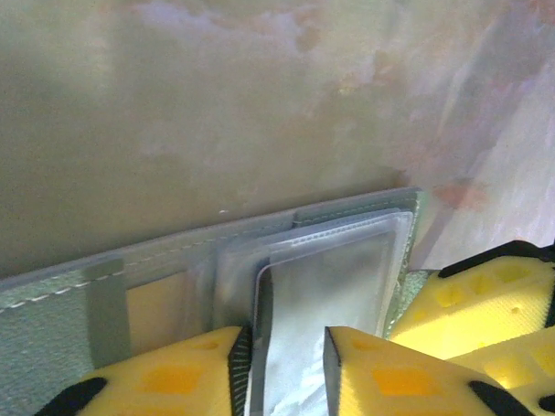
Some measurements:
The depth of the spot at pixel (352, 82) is 3.7 inches.
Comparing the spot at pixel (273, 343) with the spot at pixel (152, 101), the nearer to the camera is the spot at pixel (152, 101).
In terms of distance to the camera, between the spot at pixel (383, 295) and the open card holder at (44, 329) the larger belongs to the spot at pixel (383, 295).
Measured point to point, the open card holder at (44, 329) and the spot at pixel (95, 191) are 1.1 inches apart.
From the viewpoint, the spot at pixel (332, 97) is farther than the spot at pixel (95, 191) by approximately 1.2 inches.
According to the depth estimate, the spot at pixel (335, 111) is 3.7 inches from the camera.
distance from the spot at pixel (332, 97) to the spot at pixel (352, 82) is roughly 0.3 inches
